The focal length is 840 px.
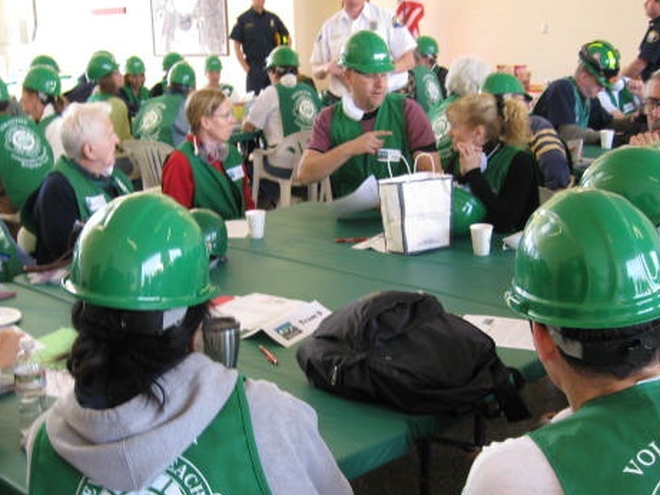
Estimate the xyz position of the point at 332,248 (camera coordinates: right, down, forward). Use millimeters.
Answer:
(11, 3, 3519)

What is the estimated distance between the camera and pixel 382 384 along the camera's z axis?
1.97m

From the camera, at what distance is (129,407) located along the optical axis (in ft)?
4.46

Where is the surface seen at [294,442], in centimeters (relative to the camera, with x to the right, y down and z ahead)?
(-6, 35, 147)

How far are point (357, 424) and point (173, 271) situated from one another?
0.67 metres

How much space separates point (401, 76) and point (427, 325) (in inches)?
207

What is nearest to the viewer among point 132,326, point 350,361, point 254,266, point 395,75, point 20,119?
point 132,326

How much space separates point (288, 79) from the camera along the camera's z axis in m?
7.12

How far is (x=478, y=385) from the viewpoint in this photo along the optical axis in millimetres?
1985

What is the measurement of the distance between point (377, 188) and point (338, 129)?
1.75 feet

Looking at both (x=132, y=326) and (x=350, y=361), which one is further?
(x=350, y=361)

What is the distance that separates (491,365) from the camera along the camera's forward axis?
2.05m

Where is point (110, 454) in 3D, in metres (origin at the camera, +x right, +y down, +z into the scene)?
(-0.36, 0.34, 1.34)

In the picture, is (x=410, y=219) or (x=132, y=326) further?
(x=410, y=219)

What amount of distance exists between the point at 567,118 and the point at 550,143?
1.37m

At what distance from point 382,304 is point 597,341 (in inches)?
31.9

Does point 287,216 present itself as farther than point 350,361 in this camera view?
Yes

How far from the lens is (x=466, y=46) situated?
10070 mm

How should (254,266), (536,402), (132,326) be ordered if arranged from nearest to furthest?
1. (132,326)
2. (254,266)
3. (536,402)

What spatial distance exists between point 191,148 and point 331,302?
5.29ft

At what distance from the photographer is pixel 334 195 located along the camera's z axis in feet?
15.6

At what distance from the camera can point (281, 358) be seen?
7.67ft

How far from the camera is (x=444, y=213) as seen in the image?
3396mm
